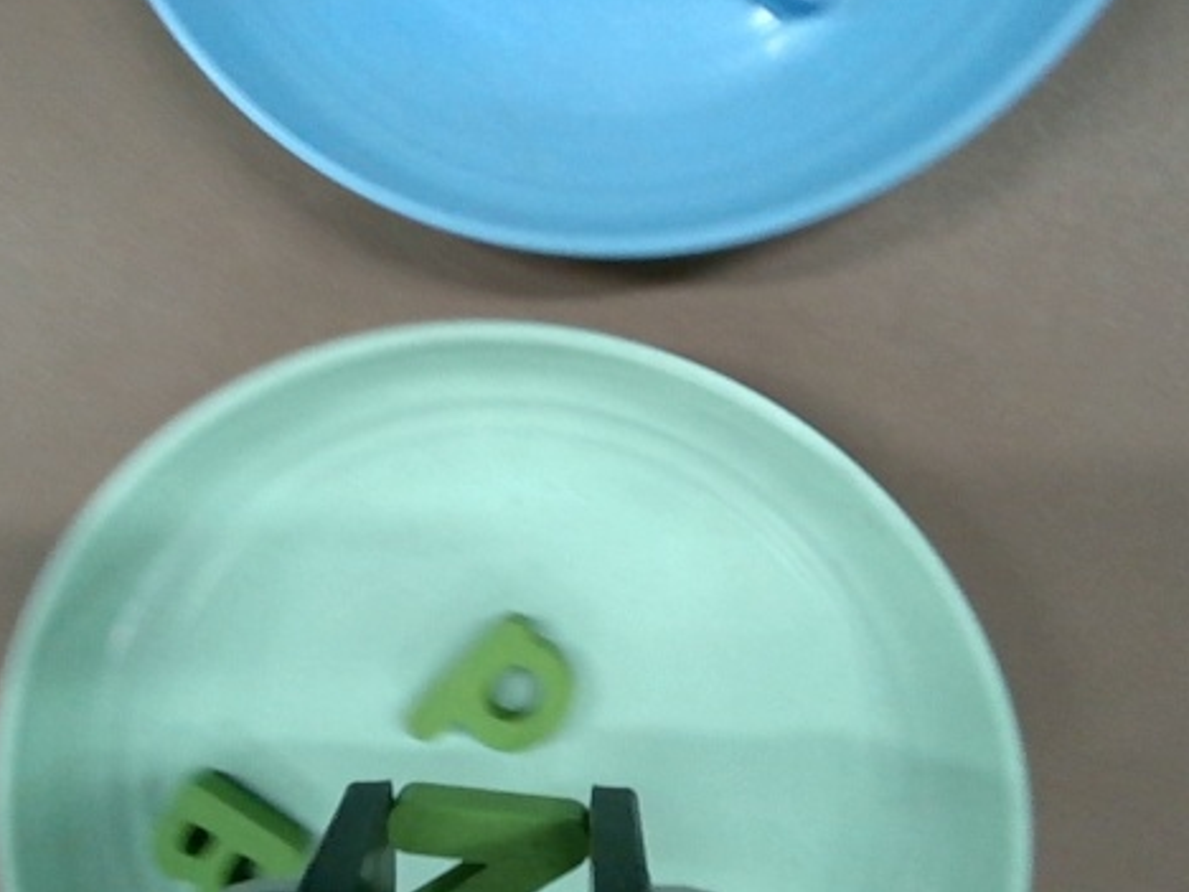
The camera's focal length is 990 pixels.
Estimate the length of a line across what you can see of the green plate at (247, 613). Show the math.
Physical span ≈ 17.9 cm
Edges: (27, 607), (1002, 688)
Span in pixels = √((1002 - 27)² + (688 - 607)²) = 978 px
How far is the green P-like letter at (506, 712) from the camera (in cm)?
20.2
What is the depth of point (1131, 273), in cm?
18.7
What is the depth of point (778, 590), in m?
0.19
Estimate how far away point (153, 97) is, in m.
0.20
